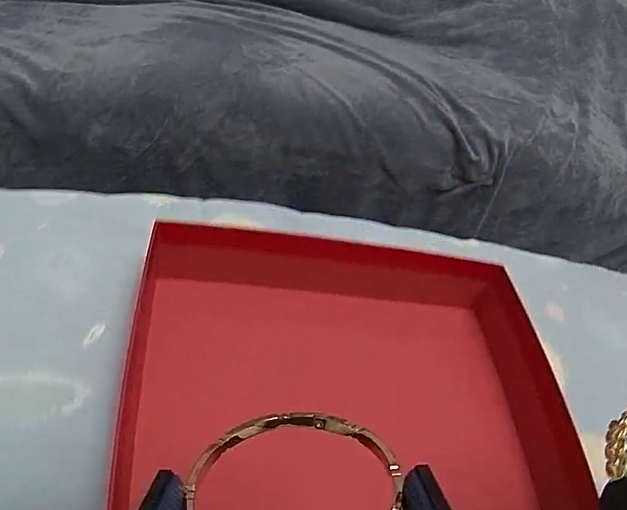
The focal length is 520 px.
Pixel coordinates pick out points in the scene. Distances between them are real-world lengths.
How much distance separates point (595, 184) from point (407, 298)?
30.73 inches

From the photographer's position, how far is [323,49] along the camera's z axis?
870 mm

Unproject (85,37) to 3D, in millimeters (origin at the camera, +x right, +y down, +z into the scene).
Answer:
(-381, -392, 775)

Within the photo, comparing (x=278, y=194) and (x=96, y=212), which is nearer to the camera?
(x=96, y=212)

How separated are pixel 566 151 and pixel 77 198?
2.874 feet

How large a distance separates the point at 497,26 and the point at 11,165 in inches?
41.73

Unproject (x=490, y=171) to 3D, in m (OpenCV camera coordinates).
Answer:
(0.312, -0.156, 0.872)

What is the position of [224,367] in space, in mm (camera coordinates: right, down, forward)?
(-52, 65, 289)

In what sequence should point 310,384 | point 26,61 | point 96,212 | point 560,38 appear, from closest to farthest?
point 310,384 < point 96,212 < point 26,61 < point 560,38

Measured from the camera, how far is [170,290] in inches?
12.75

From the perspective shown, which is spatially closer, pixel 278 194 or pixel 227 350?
pixel 227 350

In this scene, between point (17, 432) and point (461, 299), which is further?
point (461, 299)

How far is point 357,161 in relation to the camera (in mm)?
840

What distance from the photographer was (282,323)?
1.068 feet

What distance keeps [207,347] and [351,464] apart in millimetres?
109

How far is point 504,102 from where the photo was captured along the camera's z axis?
3.055 ft

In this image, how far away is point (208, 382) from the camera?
0.28m

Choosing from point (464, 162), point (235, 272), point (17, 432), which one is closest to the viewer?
point (17, 432)

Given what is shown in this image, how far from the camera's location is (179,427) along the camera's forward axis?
25.3cm

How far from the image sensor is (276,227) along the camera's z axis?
0.40m

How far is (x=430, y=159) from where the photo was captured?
859 mm

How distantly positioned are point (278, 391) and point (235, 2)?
950 millimetres

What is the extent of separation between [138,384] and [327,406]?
0.11 meters
